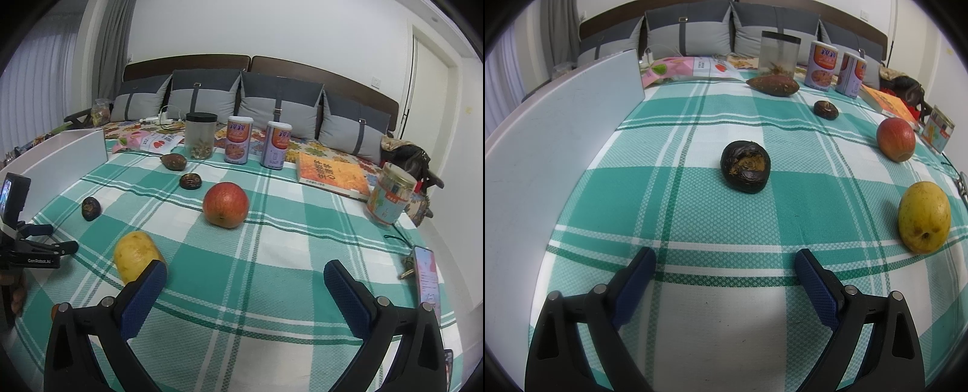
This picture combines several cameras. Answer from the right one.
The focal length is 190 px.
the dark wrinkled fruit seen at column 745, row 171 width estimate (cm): 3.9
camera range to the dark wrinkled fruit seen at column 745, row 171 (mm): 135
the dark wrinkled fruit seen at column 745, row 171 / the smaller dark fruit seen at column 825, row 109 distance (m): 0.203
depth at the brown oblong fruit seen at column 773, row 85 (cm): 26.2
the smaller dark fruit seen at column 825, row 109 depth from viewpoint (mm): 228
